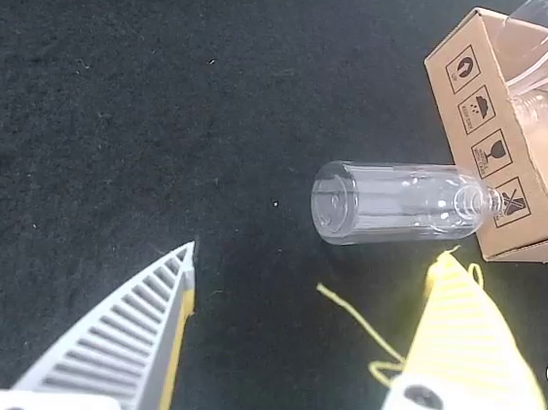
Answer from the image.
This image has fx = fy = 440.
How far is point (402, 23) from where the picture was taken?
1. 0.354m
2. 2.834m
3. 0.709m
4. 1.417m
1.

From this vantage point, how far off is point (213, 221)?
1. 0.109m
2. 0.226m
2.

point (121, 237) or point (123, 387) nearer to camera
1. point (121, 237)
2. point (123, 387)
2.

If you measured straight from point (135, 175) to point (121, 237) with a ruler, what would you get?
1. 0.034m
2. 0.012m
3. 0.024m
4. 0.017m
1.

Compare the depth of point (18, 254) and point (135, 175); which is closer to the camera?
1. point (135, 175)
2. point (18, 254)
2.

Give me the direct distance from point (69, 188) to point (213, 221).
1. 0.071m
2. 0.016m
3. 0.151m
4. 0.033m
1.

